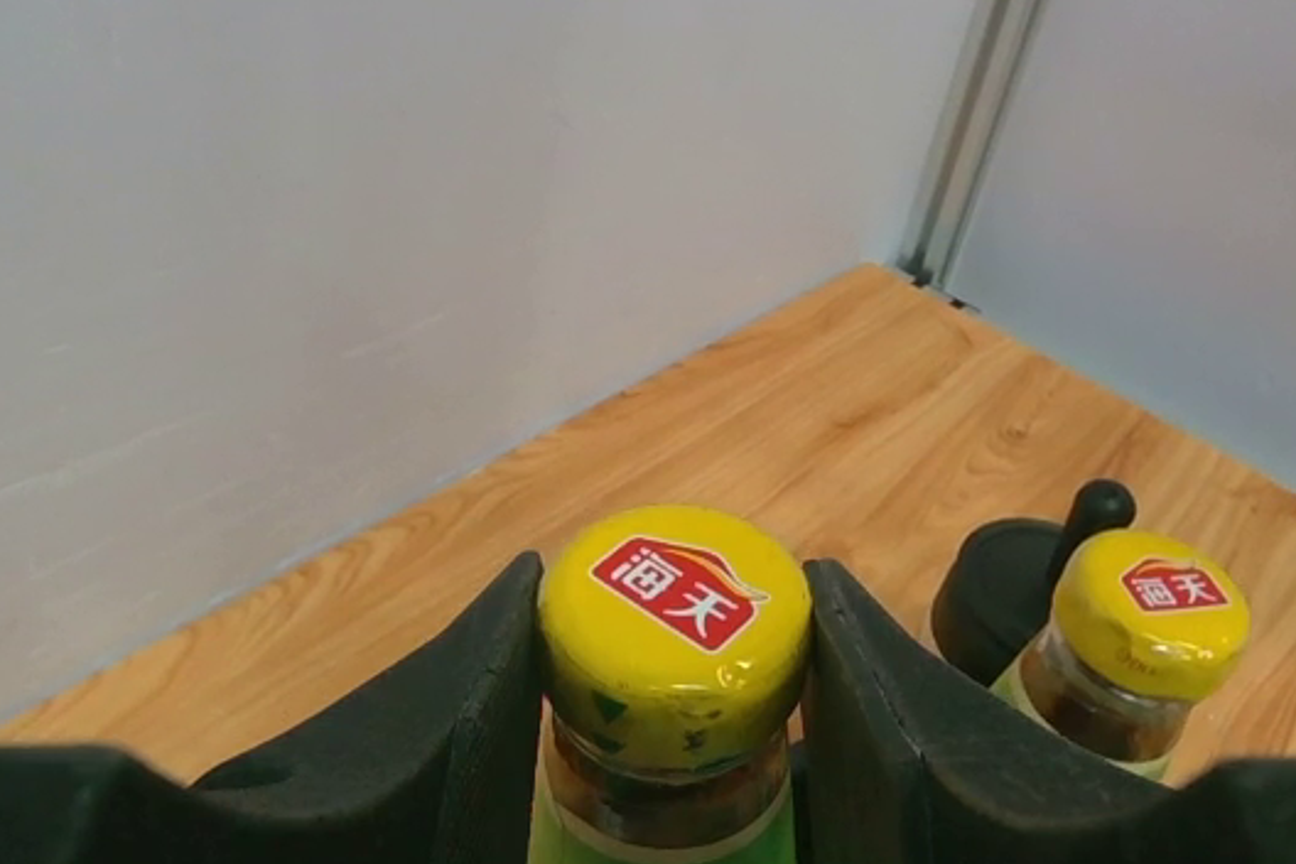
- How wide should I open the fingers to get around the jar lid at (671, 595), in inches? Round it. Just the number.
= 1
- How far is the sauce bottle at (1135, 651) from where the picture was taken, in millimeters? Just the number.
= 182
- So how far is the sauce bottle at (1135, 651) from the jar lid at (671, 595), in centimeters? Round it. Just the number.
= 10
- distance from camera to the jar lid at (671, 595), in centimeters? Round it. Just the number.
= 12
